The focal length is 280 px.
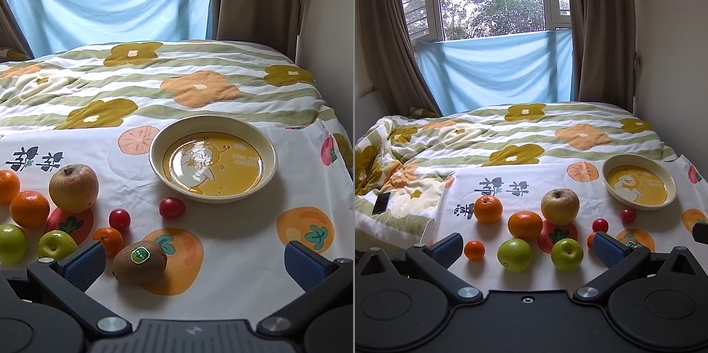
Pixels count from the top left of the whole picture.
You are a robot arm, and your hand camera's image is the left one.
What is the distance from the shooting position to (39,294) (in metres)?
0.08

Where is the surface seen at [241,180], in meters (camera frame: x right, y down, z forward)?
(0.100, 0.006, 0.422)

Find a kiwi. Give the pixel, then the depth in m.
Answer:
[139,260], 0.300 m

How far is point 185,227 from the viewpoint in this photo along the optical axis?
0.37 metres

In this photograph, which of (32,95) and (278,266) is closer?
(278,266)

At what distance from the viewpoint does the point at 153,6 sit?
145.4 centimetres

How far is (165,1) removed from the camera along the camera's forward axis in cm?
143.6

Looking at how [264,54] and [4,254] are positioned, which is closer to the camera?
[4,254]

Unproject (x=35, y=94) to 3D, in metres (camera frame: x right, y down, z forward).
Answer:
(-0.610, -0.352, 1.056)

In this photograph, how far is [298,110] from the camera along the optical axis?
2.806 ft

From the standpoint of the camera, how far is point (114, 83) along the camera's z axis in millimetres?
1057

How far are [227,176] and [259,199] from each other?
63 millimetres

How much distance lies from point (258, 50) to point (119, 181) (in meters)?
1.17

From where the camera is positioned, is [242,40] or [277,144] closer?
[277,144]

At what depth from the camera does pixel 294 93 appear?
3.036ft

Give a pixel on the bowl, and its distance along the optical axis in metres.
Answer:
(270, 151), 0.431 metres

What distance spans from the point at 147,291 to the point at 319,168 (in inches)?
13.59

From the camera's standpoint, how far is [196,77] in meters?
1.06

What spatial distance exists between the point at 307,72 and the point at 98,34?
124.6 centimetres
